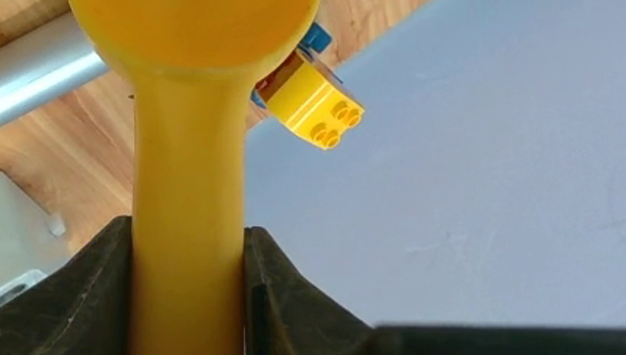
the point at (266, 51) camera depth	13.0 centimetres
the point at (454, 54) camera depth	55.1 centimetres
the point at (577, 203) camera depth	48.7 centimetres
